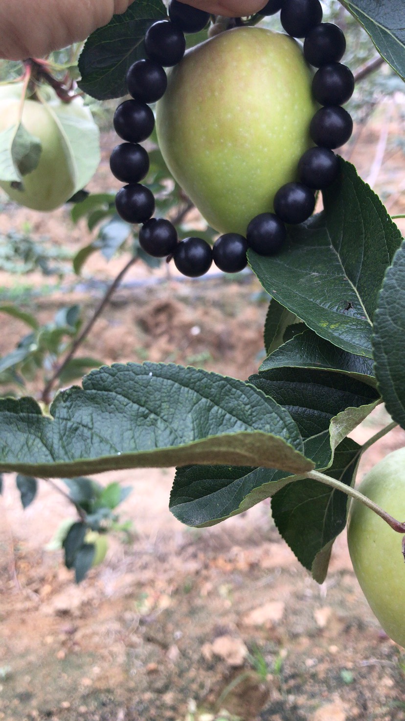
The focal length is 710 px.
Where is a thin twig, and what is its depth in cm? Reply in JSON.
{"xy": [86, 331], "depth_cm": 46.2}
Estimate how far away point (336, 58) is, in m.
0.20
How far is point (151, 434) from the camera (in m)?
0.15
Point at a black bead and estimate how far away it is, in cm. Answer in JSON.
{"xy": [165, 43], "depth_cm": 19.5}
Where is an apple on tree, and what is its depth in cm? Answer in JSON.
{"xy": [237, 123], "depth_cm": 19.3}
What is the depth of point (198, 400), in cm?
15.8
